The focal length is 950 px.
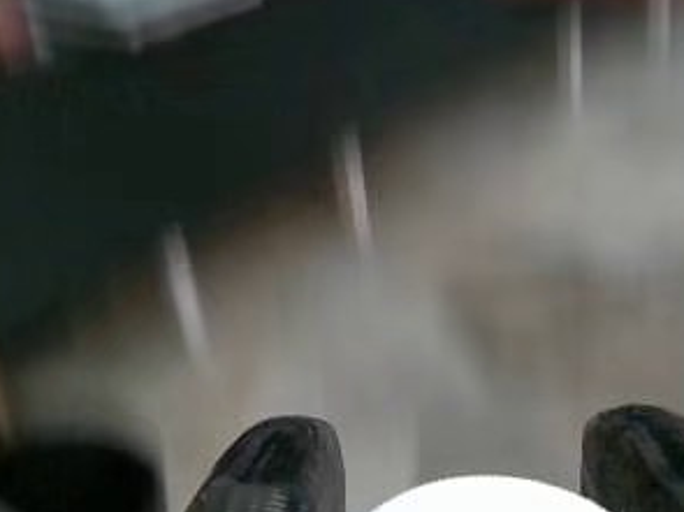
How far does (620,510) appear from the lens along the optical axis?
3.29 inches

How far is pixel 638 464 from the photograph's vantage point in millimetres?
81

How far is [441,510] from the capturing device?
0.078 m

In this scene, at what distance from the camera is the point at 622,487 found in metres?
0.083
